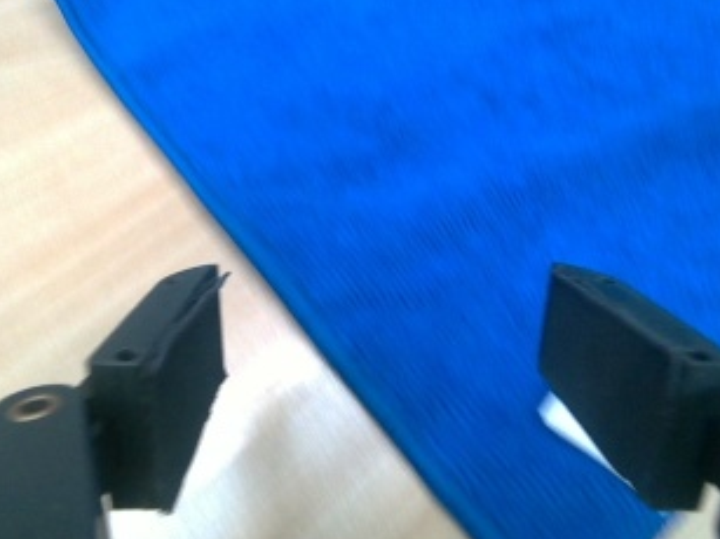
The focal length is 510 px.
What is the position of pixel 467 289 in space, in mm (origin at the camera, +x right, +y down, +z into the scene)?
(31, 6, 149)

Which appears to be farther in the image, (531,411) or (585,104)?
(585,104)

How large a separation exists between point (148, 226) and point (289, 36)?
9.6 cm

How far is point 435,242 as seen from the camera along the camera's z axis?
15.6 centimetres

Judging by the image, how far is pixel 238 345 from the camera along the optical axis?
13.9cm

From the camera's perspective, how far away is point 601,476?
0.413 feet

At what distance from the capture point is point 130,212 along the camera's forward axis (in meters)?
0.160

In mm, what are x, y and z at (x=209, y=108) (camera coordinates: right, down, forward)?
(-54, -58, 180)

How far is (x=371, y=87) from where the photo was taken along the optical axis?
0.185 meters

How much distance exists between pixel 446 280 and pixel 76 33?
0.178 meters

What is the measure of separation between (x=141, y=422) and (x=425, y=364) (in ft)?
0.283

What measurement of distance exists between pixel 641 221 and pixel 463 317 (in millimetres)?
65

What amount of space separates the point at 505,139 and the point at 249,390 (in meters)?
0.116

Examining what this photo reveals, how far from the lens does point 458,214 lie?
0.526ft

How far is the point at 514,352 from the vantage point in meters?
0.140

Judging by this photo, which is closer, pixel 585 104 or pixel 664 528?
pixel 664 528

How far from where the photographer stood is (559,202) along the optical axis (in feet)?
0.532

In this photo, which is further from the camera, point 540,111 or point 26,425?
point 540,111

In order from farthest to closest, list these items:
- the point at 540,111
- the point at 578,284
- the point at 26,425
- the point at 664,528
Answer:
the point at 540,111 → the point at 664,528 → the point at 578,284 → the point at 26,425

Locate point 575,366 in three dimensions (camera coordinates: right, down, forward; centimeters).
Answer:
(3.8, 1.7, 9.3)

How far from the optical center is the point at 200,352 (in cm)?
8.3

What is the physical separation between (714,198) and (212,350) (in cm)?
16.0

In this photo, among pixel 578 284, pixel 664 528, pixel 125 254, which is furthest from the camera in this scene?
pixel 125 254
